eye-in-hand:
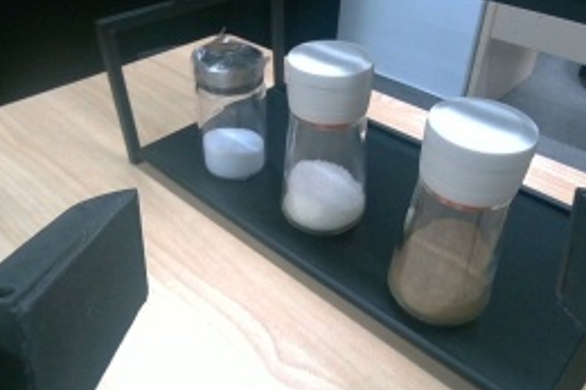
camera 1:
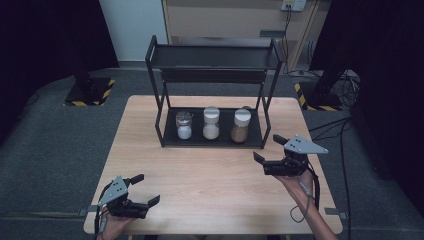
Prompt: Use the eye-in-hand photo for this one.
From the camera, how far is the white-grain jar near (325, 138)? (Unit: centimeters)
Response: 33.9cm

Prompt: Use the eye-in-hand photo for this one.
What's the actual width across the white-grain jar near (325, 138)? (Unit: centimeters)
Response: 5.7cm

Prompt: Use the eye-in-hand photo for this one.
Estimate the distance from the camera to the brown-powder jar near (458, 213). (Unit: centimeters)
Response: 27.3cm

